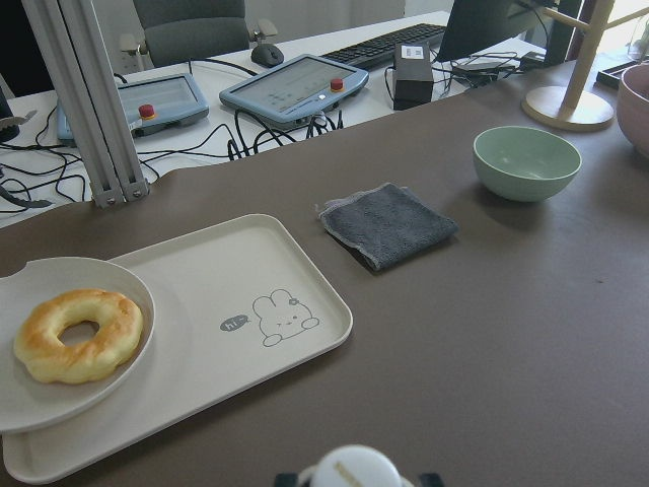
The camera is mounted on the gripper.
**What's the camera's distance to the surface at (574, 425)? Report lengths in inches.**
15.1 in

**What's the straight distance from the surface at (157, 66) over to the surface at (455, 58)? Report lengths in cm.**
136.3 cm

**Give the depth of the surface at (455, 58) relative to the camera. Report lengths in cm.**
102.6 cm

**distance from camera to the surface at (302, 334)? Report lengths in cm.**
45.2 cm

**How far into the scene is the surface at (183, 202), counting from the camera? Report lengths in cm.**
61.3 cm

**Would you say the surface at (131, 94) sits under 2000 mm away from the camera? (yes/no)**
Yes

